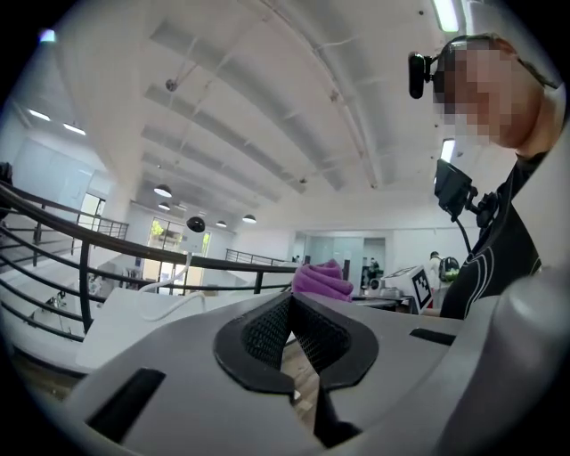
### does the camera sit more than 0.82 feet from the cloth at x=320, y=279
no

### How far off is the surface at x=369, y=248 from the cloth at x=320, y=279?
roughly 21.0 feet

### Would you say the surface at x=312, y=218 lies more than 23 feet from where the camera is?
no

### From the camera, how far is the surface at x=411, y=245?
roughly 8.9 feet

